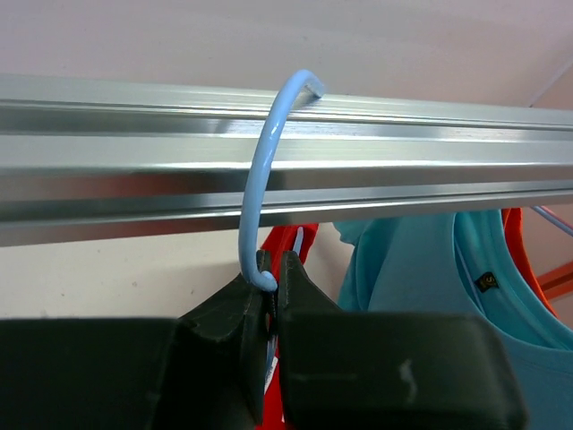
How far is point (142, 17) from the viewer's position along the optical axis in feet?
1.21

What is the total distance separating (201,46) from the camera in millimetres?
409

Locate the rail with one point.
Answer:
(107, 143)

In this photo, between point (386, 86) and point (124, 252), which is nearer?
point (386, 86)

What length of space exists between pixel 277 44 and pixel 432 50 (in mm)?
225

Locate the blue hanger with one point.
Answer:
(254, 178)

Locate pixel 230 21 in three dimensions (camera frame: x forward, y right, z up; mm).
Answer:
(393, -66, 224)

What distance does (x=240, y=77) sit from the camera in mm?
458

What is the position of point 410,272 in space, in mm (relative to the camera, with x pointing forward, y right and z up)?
(442, 154, -67)

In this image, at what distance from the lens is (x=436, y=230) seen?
39.3cm

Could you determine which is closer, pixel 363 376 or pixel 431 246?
pixel 363 376

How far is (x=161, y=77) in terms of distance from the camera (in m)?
0.43

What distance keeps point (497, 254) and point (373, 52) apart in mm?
306

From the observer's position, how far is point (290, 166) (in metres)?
0.11

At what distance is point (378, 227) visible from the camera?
0.52 metres

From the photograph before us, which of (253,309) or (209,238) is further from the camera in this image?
(209,238)

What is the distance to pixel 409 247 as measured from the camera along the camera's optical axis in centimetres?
45.1

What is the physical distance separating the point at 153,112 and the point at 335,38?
403mm

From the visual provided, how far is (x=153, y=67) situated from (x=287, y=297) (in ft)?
1.37
